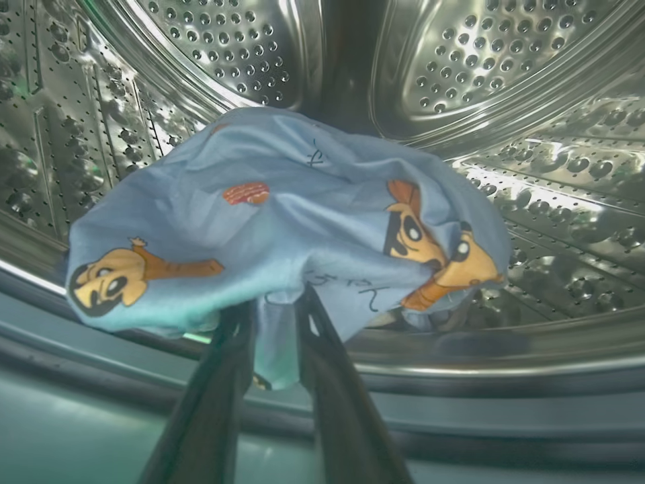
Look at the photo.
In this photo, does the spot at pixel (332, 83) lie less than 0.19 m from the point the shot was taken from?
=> nope
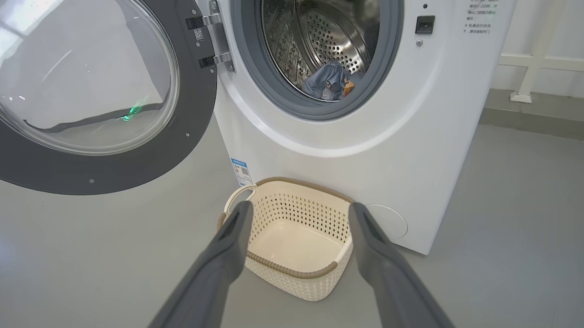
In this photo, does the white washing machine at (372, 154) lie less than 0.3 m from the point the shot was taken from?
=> nope
